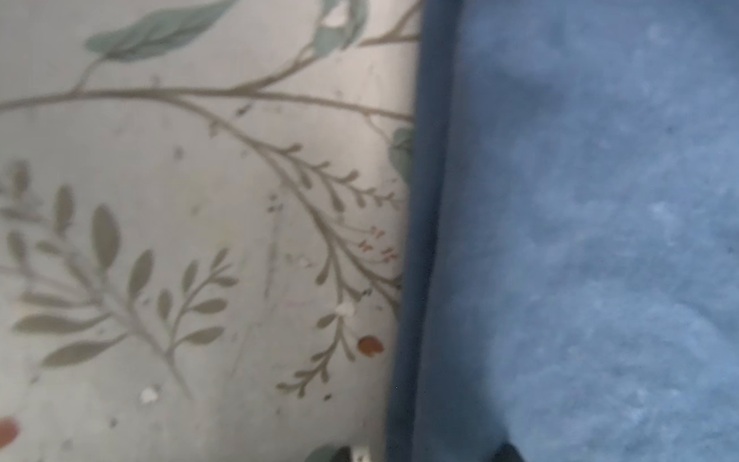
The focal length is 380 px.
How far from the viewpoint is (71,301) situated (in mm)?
83

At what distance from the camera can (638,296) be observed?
81mm

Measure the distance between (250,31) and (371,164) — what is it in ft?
0.109

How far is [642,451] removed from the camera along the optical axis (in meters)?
0.091

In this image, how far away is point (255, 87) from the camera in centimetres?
8.2

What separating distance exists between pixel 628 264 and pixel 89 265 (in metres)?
0.114

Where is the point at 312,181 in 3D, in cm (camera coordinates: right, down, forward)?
(-1.2, -1.0, 8.6)

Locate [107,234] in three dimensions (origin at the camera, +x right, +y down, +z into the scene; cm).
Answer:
(-5.0, 0.1, 8.3)

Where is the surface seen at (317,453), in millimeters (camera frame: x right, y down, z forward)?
(-12, 52, 95)

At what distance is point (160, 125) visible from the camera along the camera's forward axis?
8.1 cm

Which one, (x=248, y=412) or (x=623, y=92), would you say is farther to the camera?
(x=248, y=412)

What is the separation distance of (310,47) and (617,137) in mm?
65

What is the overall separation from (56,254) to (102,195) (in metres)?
0.014

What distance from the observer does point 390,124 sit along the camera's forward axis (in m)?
0.086

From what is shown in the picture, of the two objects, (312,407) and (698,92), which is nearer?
(698,92)

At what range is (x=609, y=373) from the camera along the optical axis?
0.086m

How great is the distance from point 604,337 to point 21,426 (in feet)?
0.418

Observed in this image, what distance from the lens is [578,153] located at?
0.074 metres

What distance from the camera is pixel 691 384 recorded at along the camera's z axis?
3.40 inches
